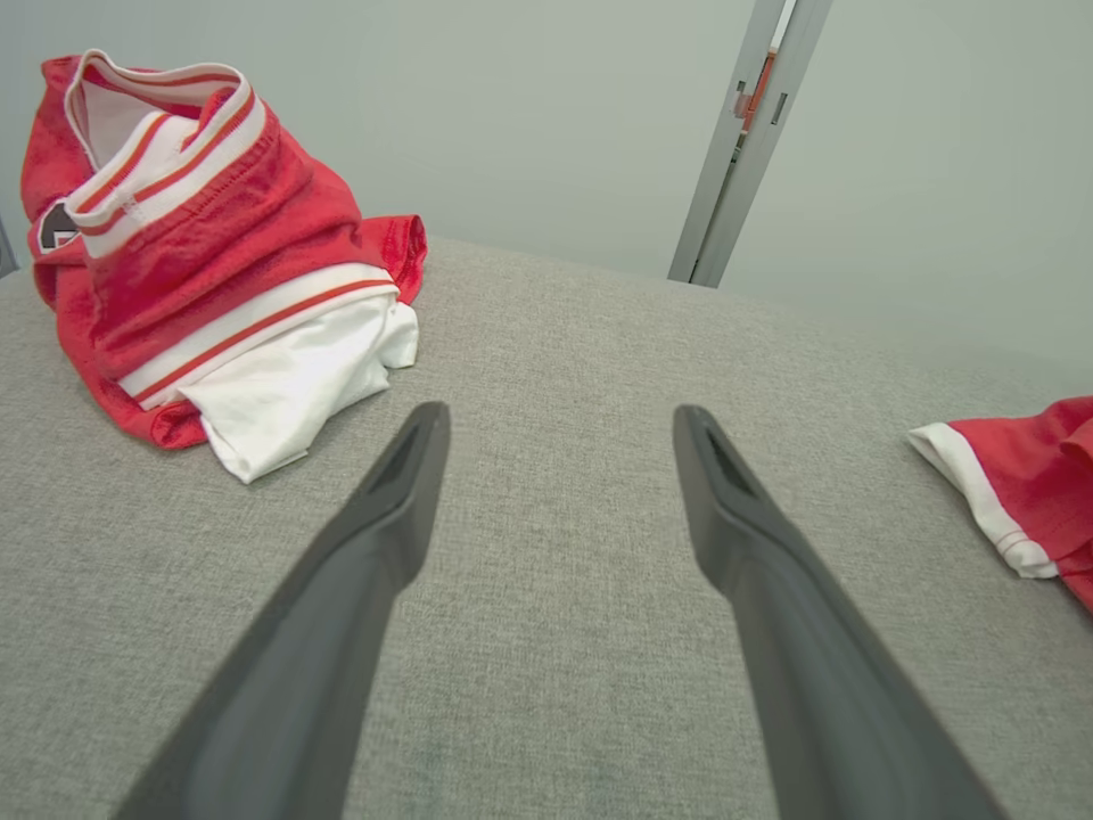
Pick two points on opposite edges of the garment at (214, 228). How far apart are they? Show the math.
Real span: about 13.4 cm
Edge pixels: (88, 385), (290, 136)
Span in the image = sqrt((290 - 88)^2 + (385 - 136)^2) = 321 px
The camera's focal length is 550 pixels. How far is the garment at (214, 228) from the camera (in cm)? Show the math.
Depth = focal length * real span / span in the image = 550 * 13.4 / 321 = 23.0 cm
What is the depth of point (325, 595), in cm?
6.8
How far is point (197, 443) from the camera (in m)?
0.226
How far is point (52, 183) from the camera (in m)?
0.256
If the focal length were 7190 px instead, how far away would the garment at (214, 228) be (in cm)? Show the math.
Depth = focal length * real span / span in the image = 7190 * 13.4 / 321 = 300.1 cm
